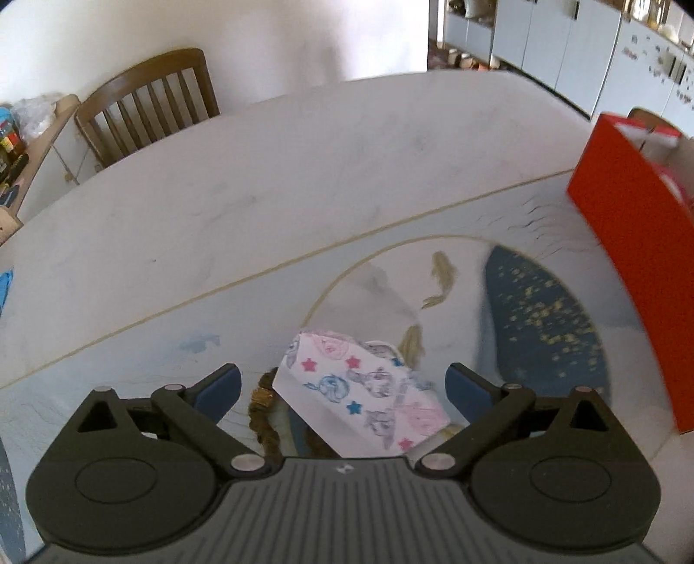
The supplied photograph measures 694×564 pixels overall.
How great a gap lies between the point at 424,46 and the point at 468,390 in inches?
55.64

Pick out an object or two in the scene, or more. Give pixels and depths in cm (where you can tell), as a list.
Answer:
- wooden chair [148,109]: 79.8 cm
- brown beaded string [260,417]
- table [260,182]: 32.2 cm
- white patterned face mask [360,395]: 19.6 cm

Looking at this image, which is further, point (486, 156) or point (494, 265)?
point (486, 156)

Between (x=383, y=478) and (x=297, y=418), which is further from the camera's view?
(x=297, y=418)

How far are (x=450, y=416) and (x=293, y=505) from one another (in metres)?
0.17

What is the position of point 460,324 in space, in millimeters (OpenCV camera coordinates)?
(85, 27, 227)

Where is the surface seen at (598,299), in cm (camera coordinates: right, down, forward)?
(22.7, 1.1, 22.5)

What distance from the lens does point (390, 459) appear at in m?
0.06

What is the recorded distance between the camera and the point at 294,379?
198 mm

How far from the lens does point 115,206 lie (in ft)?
1.11

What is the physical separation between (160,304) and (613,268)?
432mm

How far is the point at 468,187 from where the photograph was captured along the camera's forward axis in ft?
0.98

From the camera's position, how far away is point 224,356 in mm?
229

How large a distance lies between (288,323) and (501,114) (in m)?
0.41

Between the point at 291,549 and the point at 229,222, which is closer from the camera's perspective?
the point at 291,549

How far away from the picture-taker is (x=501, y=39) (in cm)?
174.5

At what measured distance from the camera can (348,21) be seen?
861 millimetres

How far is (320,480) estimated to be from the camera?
2.12 inches
